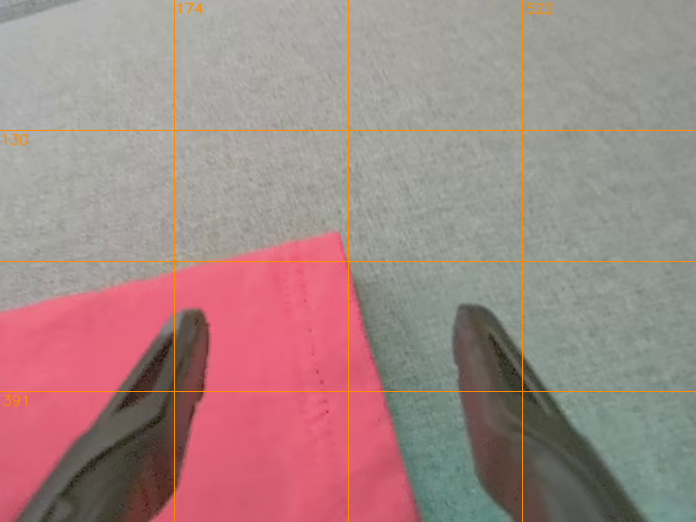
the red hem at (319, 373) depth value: 14.3 cm
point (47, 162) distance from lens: 22.7 cm
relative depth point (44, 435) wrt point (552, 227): -3.7 cm
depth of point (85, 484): 7.2 cm
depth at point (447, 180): 19.4 cm
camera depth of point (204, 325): 10.4 cm
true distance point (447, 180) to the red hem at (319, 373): 8.2 cm
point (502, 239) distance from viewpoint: 17.6 cm
